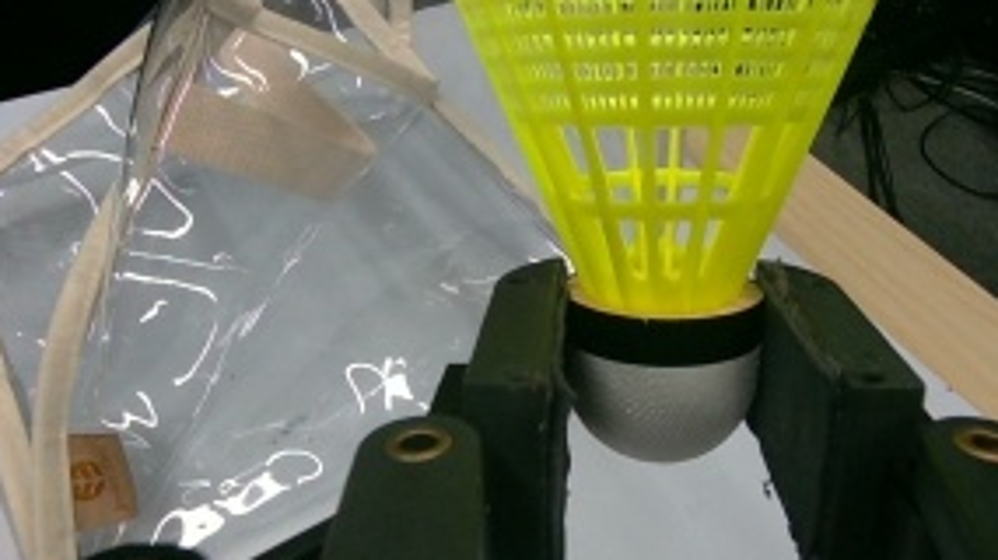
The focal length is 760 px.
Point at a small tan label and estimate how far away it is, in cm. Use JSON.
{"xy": [99, 477], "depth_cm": 25.0}
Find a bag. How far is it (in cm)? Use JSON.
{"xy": [229, 239], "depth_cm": 35.0}
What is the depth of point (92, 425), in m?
0.253
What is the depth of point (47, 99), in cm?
40.7
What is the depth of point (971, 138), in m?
1.630
